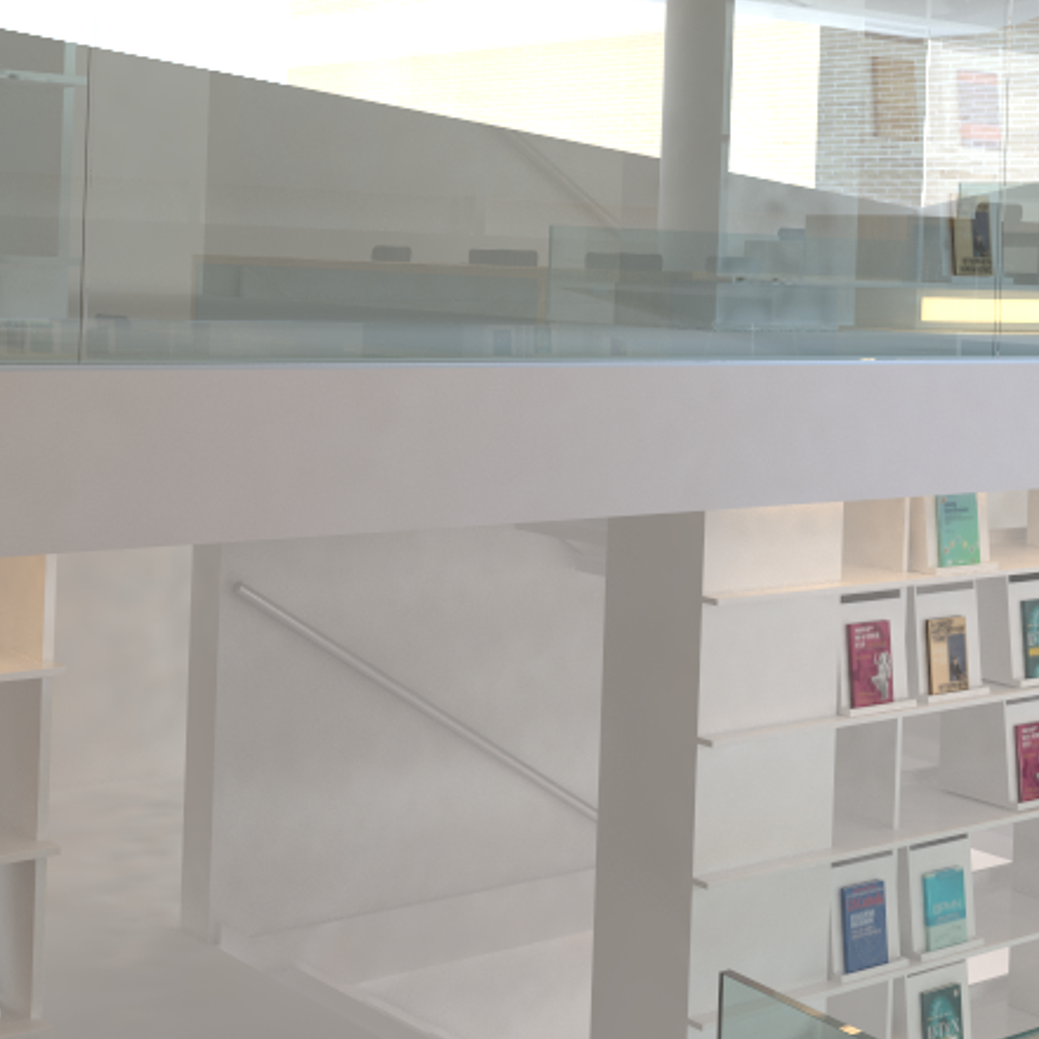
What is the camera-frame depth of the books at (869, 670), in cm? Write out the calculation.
Edges: (867, 620), (872, 707)
True size across the view ≈ 22.0 cm
Size in the image = sqrt((872 - 867)^2 + (707 - 620)^2) = 87 px
Focal length ≈ 2090 px
Distance = focal length * true size / size in the image = 2090 * 22.0 / 87 = 528.5 cm
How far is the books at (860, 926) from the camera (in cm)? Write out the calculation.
Edges: (860, 881), (865, 970)
True size across the view ≈ 22.4 cm
Size in the image = sqrt((865 - 860)^2 + (970 - 881)^2) = 89 px
Distance = focal length * true size / size in the image = 2090 * 22.4 / 89 = 526.0 cm
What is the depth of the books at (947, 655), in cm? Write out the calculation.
Edges: (945, 615), (950, 693)
True size across the view ≈ 20.1 cm
Size in the image = sqrt((950 - 945)^2 + (693 - 615)^2) = 78 px
Distance = focal length * true size / size in the image = 2090 * 20.1 / 78 = 538.6 cm
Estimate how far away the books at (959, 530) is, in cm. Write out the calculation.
Edges: (956, 494), (959, 567)
True size across the view ≈ 18.9 cm
Size in the image = sqrt((959 - 956)^2 + (567 - 494)^2) = 73 px
Distance = focal length * true size / size in the image = 2090 * 18.9 / 73 = 541.1 cm
